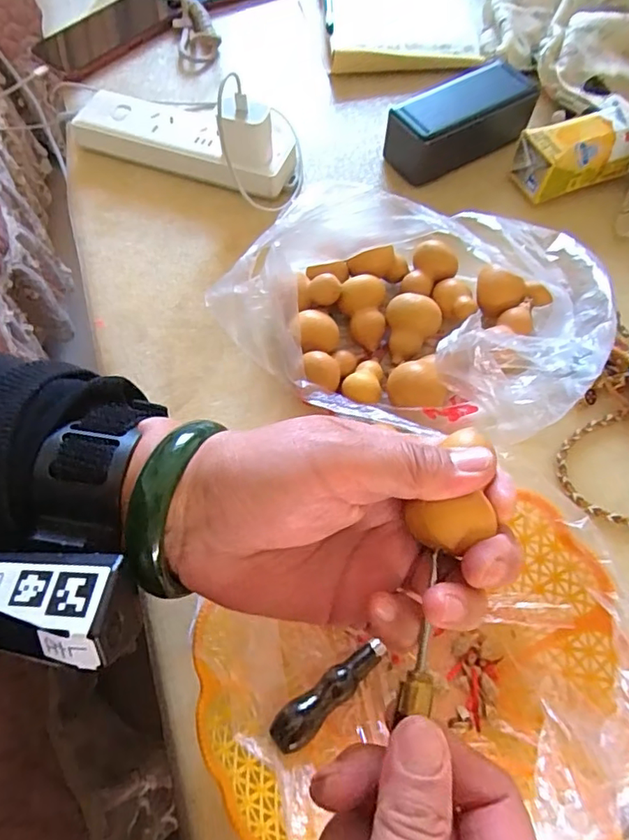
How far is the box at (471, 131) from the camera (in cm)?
48.8
